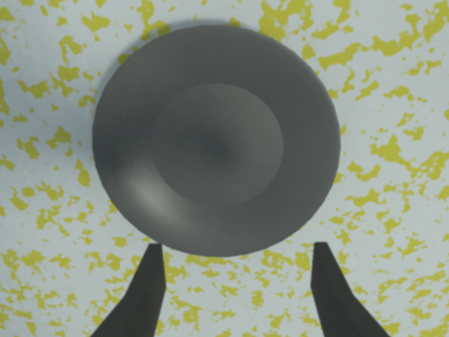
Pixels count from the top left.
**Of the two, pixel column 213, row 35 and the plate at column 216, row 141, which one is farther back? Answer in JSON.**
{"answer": "plate at column 216, row 141"}

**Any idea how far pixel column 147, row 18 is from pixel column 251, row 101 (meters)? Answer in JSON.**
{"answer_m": 0.076}

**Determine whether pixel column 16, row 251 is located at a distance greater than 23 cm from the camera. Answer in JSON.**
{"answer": true}

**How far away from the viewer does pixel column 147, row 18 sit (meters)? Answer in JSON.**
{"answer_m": 0.215}

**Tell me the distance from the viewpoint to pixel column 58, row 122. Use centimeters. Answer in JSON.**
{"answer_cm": 24.2}

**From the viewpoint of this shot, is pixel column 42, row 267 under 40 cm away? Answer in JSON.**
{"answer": true}

